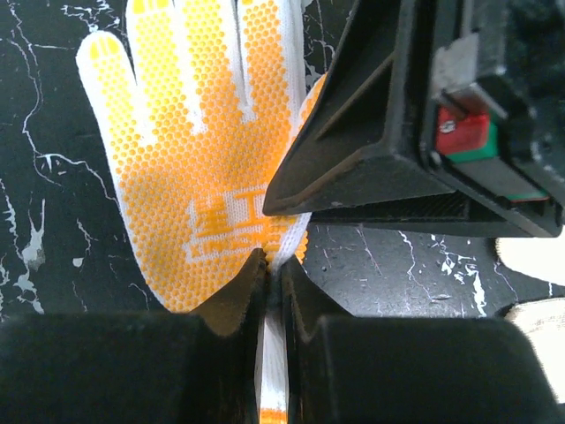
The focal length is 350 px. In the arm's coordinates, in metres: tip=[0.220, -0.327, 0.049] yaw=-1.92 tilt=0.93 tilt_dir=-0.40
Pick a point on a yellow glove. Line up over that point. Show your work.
Yellow glove: pixel (199, 128)
Spot straight below the gripper: (270, 253)
Offset right in the picture ≈ -0.037 m
Offset up in the picture ≈ 0.064 m
Picture right, in the arm's axes = (cos(yaw), sin(yaw)) = (cos(-1.92), sin(-1.92)) = (-0.342, -0.940)
Picture up, in the arm's axes = (-sin(yaw), cos(yaw)) = (0.940, -0.342)
Move = offset right × picture right + offset up × picture up = -0.037 × (-0.342, -0.940) + 0.064 × (0.940, -0.342) = (0.073, 0.013) m
Target = tip + move = (0.220, -0.327) + (0.073, 0.013) = (0.293, -0.314) m
Length of the move = √(0.073² + 0.013²) = 0.074 m
Lined up before the move (within 0.02 m)? 0.074 ≥ 0.02, so no
